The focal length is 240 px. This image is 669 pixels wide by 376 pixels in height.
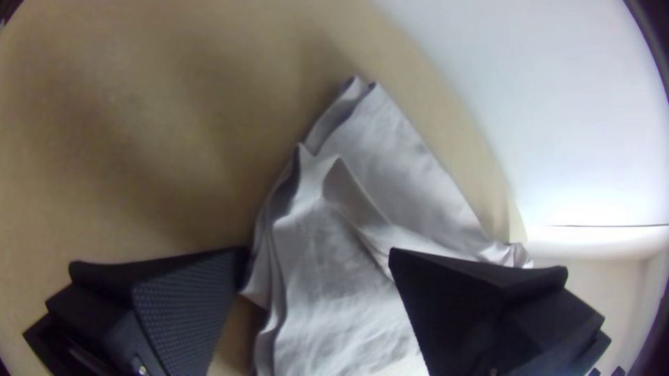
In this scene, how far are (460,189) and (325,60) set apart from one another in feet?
0.686

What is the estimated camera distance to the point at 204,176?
10.9 cm

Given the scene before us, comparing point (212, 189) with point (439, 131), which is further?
point (439, 131)

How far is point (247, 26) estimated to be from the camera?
0.117m

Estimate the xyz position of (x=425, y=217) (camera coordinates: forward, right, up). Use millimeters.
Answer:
(196, 94, -22)

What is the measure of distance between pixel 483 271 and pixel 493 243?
0.280 metres

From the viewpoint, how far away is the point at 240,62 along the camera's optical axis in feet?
0.383

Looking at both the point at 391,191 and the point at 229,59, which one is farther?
the point at 391,191

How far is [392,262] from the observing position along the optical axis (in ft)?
0.325

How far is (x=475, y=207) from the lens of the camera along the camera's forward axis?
0.276 m

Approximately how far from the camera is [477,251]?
232 millimetres

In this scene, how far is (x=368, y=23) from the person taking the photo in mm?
173

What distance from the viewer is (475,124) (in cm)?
28.9

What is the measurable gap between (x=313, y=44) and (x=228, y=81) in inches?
2.68

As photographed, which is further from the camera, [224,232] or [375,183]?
[375,183]

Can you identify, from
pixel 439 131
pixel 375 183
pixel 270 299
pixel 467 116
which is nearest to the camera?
pixel 270 299

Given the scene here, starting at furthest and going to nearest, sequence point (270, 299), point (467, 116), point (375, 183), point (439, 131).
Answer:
1. point (467, 116)
2. point (439, 131)
3. point (375, 183)
4. point (270, 299)

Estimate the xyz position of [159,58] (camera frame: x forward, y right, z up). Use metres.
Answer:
(0.092, -0.083, 0.071)

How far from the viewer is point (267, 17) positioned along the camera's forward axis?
12.4 centimetres

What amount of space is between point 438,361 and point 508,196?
19.77 inches

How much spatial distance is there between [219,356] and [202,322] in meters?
0.067

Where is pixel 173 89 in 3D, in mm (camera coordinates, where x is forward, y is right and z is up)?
(98, -73, 52)

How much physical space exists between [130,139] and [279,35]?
10.8 centimetres
